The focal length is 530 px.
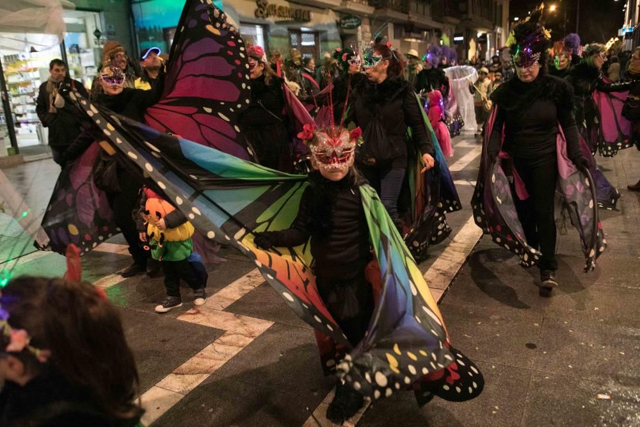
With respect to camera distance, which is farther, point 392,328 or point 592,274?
point 592,274

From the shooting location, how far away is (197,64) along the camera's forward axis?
14.0 feet

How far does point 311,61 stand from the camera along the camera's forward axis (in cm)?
1322

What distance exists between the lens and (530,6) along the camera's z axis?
49562 millimetres

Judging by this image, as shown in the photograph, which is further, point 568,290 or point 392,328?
point 568,290

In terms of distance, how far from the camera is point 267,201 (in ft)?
9.83

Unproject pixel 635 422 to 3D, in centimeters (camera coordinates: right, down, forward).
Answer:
(158, 104, 263)

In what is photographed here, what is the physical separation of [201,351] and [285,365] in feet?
2.12

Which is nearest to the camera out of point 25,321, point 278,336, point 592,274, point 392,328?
point 25,321

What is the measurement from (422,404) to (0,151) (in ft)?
39.9

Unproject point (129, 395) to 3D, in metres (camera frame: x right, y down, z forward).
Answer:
(-0.61, 0.59, 1.70)

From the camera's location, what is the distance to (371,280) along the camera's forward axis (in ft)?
9.36

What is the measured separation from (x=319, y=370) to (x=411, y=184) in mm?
2151

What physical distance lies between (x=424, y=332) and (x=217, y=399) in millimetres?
1455

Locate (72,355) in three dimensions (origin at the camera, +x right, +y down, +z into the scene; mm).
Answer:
(-704, 404, 1497)

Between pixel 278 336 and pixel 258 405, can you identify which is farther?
pixel 278 336

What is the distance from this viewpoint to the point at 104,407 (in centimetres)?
156

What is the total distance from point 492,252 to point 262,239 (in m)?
3.22

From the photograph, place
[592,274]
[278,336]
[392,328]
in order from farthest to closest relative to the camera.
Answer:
[592,274] → [278,336] → [392,328]

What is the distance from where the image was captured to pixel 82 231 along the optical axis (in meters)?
4.16

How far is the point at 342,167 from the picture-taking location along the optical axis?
8.96 feet

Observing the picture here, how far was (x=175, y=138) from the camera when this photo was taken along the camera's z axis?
2.82m

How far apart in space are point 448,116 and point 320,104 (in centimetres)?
499
